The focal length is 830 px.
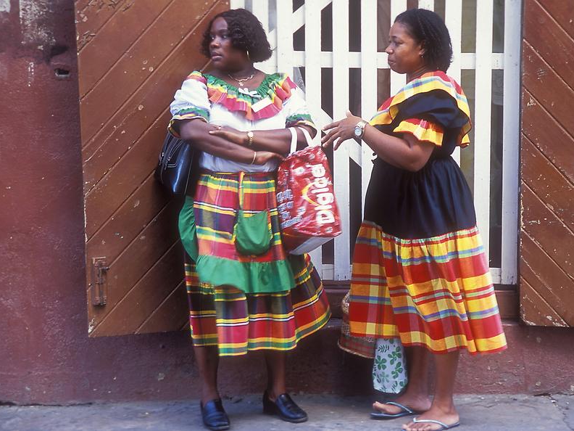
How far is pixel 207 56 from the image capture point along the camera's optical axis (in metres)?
3.84

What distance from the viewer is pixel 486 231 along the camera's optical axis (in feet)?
14.0

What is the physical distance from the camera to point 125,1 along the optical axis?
3.80m

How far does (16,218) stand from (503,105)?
2489mm

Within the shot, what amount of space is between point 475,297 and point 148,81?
1.77m

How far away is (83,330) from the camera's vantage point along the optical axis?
410 cm

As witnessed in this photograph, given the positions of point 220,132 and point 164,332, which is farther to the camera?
point 164,332

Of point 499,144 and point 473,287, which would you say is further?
point 499,144

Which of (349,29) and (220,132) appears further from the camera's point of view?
(349,29)

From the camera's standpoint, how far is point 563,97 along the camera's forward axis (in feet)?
13.1

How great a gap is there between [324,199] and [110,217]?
1042 mm

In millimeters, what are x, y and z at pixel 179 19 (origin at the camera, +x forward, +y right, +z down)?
(3869, -504, -914)

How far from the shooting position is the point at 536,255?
13.4 feet

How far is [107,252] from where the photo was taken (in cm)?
385

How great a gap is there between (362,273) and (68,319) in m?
1.47

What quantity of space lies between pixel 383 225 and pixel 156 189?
1.08 meters

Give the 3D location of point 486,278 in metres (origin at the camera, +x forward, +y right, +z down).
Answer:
(3.56, 0.86, 0.27)

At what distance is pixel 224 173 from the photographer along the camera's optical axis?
3.59 meters

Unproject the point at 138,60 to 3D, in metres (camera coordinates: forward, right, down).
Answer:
(3.83, -0.69, -0.72)

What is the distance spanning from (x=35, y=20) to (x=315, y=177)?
62.8 inches

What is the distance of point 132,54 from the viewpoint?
3818mm
